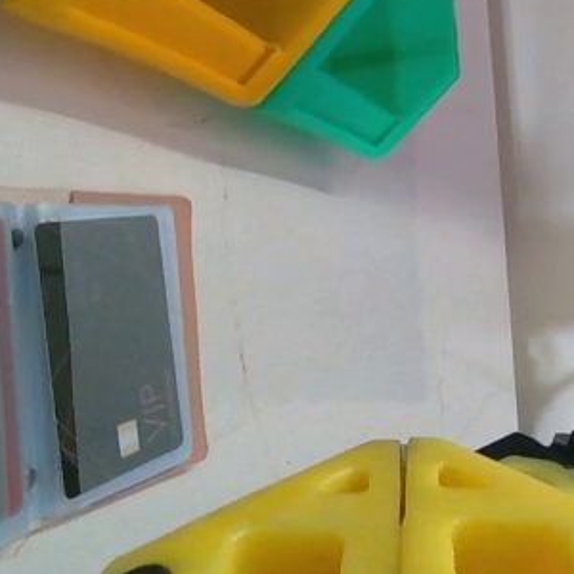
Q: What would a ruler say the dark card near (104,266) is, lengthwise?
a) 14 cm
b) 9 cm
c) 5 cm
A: b
